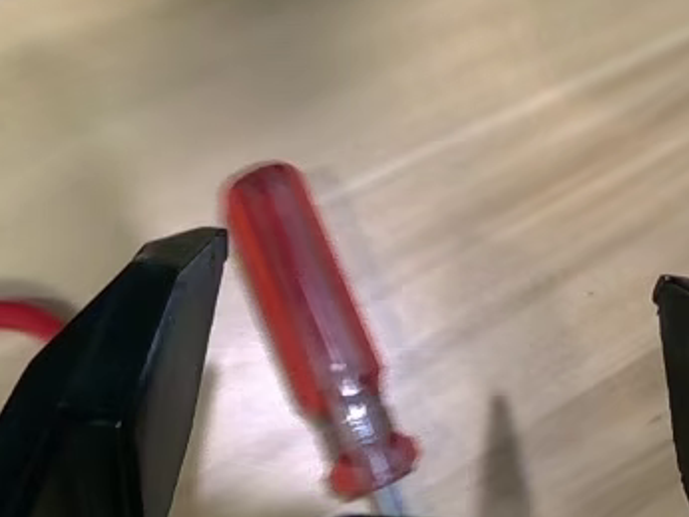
(1) Between the slim red-handled screwdriver at pixel column 315, row 317 and pixel column 518, row 90, which is nearer the lens? Reply in plain English.
Solution: For pixel column 518, row 90 versus the slim red-handled screwdriver at pixel column 315, row 317, closer to the camera is the slim red-handled screwdriver at pixel column 315, row 317.
(2) Pixel column 387, row 337 to the slim red-handled screwdriver at pixel column 315, row 317, how far in meters? Reply in plain English.
Solution: The straight-line distance between pixel column 387, row 337 and the slim red-handled screwdriver at pixel column 315, row 317 is 0.022 meters.
(3) Compute the norm of the vector from pixel column 618, row 255 to pixel column 255, row 183. Give it in meters. Reply in plain English.
Solution: The Euclidean distance from pixel column 618, row 255 to pixel column 255, row 183 measures 0.099 meters.
